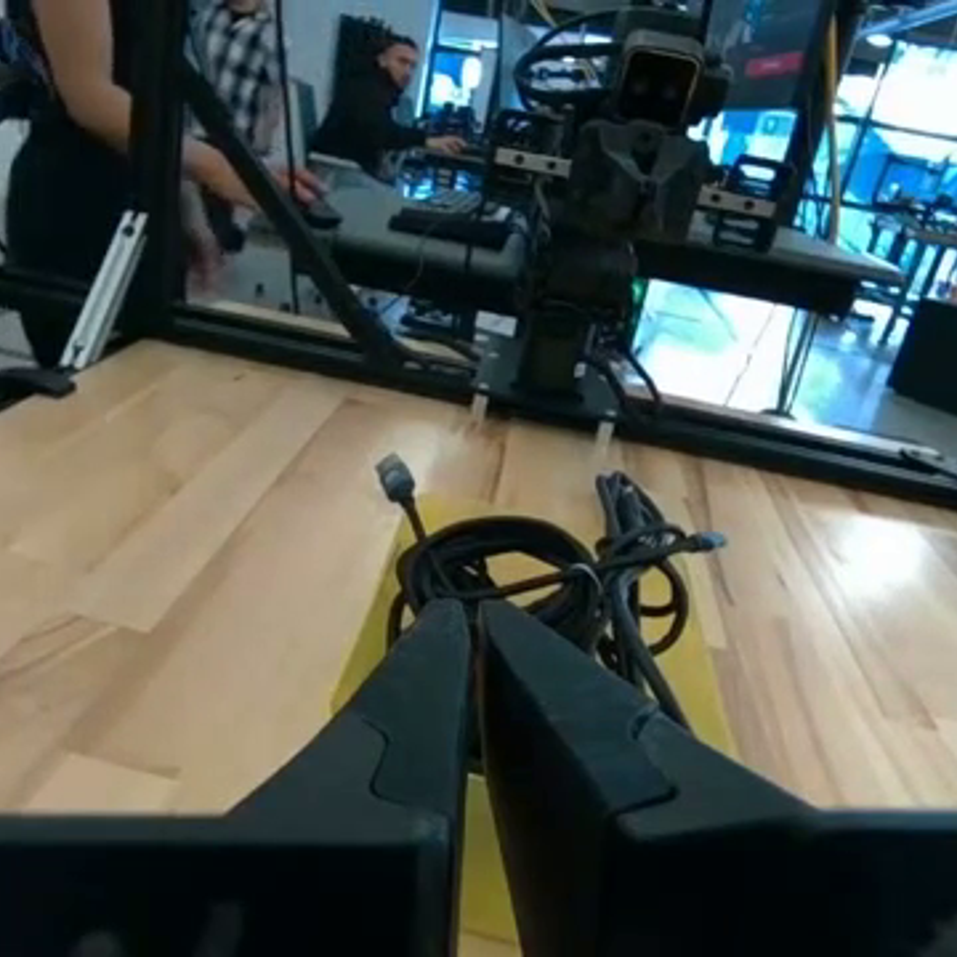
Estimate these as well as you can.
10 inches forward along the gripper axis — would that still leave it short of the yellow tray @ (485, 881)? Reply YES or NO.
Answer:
NO
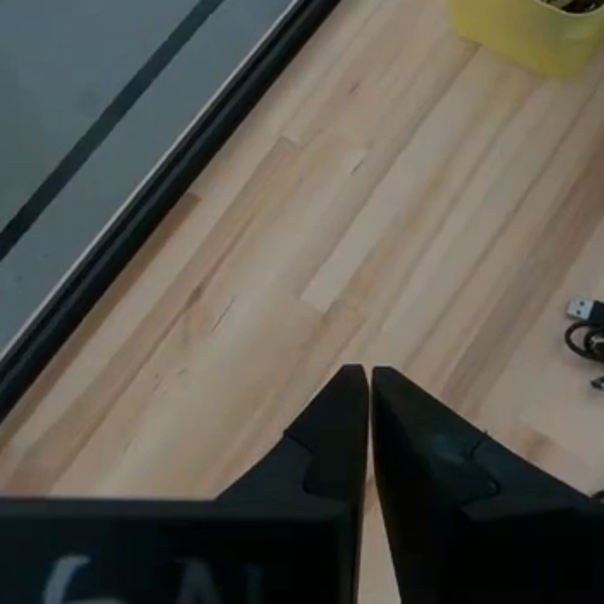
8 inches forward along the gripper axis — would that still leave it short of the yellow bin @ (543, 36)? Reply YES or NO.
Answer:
YES
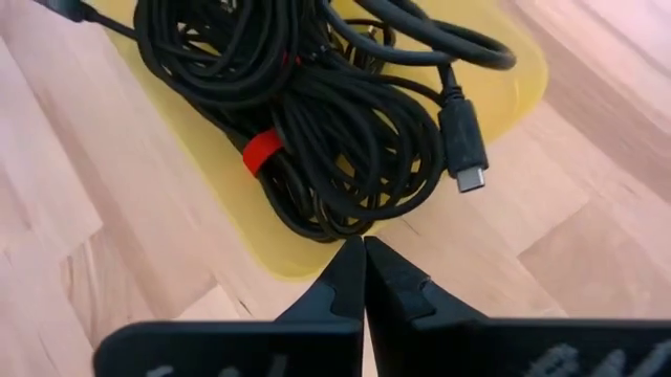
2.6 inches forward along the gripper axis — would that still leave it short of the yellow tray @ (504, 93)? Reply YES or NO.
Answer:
YES
